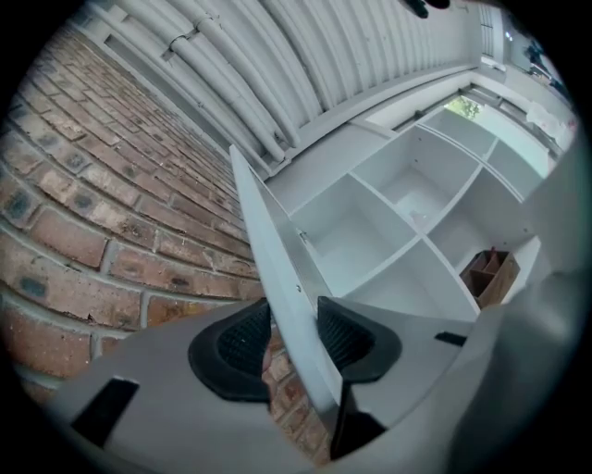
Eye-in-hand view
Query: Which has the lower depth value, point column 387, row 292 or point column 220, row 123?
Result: point column 387, row 292
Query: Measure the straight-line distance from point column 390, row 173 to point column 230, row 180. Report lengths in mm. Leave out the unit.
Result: 777
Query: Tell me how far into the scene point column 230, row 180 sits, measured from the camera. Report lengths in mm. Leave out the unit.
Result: 638
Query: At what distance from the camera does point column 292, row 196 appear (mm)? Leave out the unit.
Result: 1027
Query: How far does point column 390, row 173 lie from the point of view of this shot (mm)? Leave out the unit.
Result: 552
